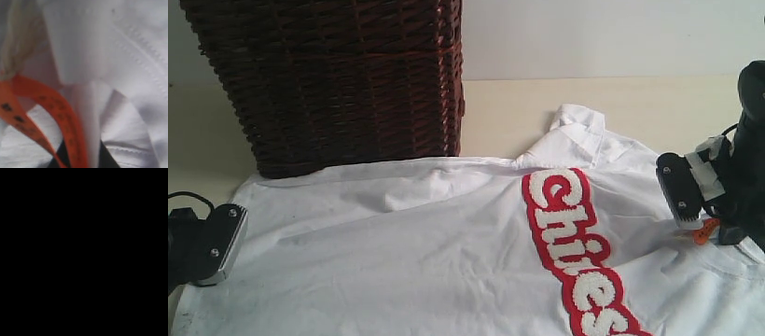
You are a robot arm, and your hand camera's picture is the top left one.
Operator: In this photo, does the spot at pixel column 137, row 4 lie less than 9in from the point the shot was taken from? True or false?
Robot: true
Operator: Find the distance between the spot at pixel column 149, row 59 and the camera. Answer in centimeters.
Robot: 11.2cm
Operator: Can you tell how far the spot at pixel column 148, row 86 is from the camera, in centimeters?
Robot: 11.8cm
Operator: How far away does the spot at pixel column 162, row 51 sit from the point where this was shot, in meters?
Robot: 0.112m
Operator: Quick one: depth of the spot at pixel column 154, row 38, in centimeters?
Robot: 10.9cm
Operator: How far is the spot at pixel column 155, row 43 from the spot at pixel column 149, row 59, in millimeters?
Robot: 8mm
